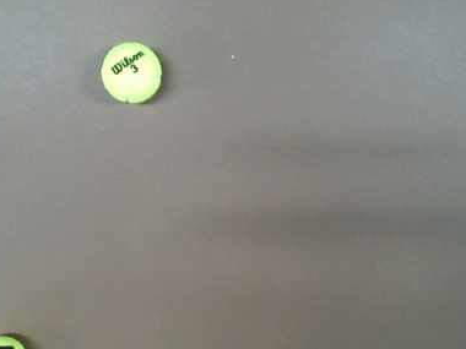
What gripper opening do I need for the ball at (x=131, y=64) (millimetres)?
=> 67 mm.
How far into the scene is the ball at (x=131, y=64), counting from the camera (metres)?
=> 0.520 m.
